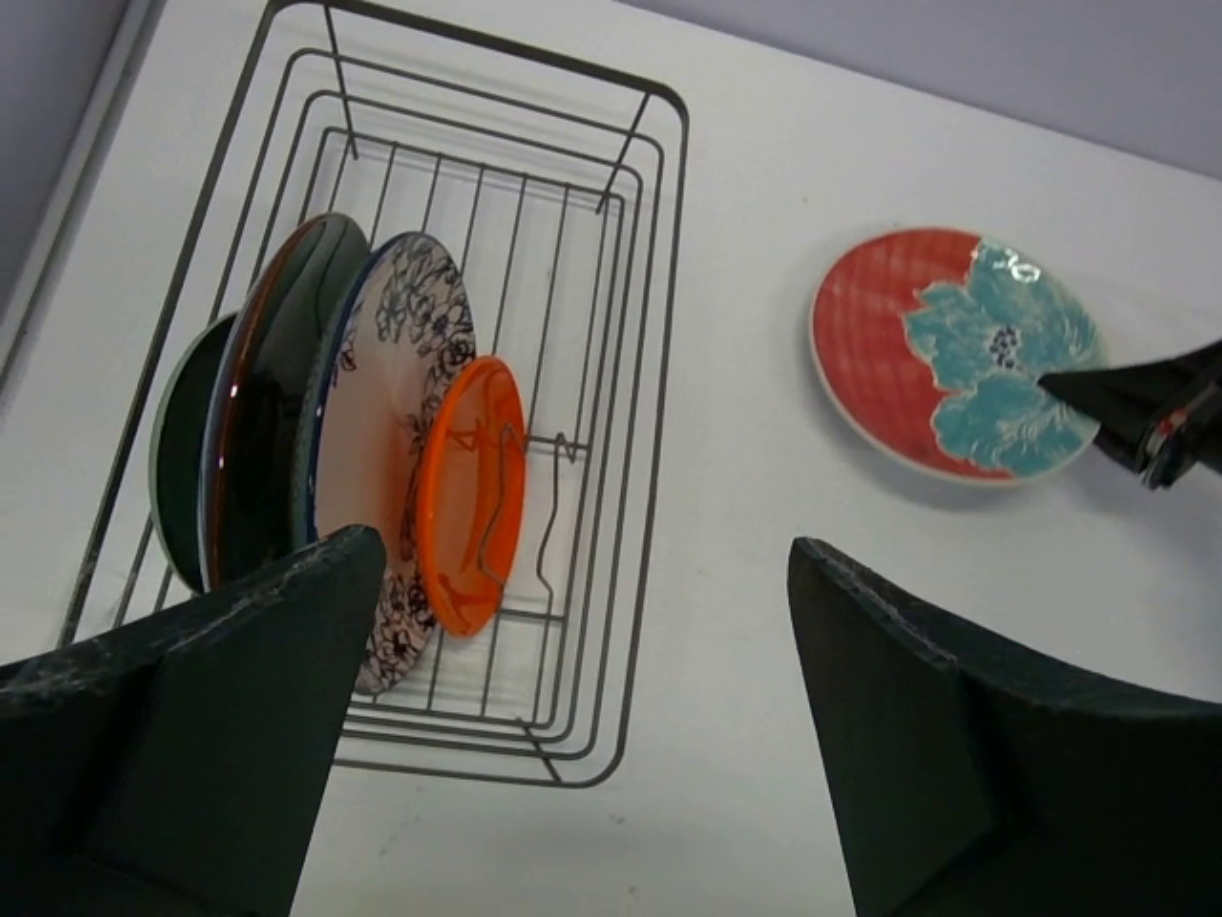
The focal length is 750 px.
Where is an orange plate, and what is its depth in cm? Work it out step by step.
Pixel: (472, 469)
Edges: (454, 633), (487, 357)
Size in the image = √((487 - 454)² + (633 - 357)²) = 278 px
True size ≈ 14.0 cm
Distance from the camera = focal length × true size / size in the image = 750 × 14.0 / 278 = 37.8 cm
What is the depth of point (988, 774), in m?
0.070
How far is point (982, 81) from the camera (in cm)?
65.7
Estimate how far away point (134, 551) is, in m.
0.426
